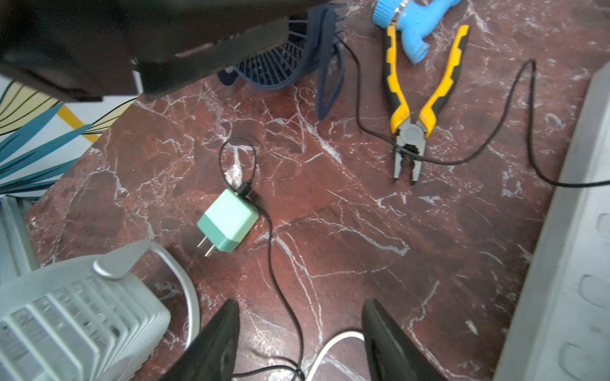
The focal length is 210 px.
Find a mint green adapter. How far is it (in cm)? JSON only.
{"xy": [228, 221], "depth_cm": 20.7}
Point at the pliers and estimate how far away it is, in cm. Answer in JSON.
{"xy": [412, 135], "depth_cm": 20.1}
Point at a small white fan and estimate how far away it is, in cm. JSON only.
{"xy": [66, 313], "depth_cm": 12.4}
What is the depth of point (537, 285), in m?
0.149
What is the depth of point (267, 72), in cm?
22.2
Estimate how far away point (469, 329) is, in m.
0.163
